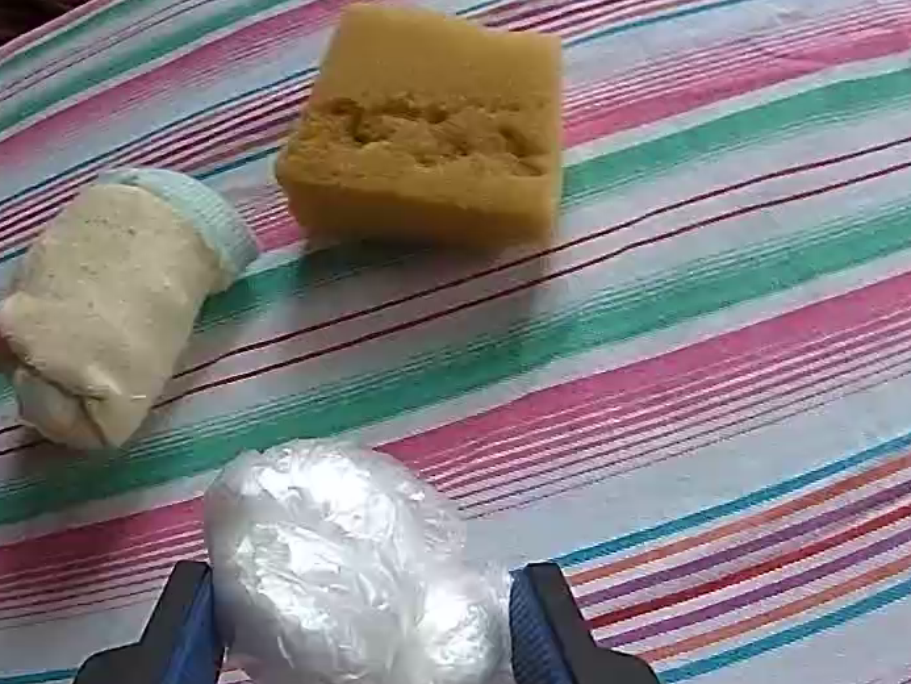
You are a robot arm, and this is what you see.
estimated width of the yellow sponge at 430,133:
7 centimeters.
camera depth of the rolled cream cloth at 115,324:
19 centimeters.
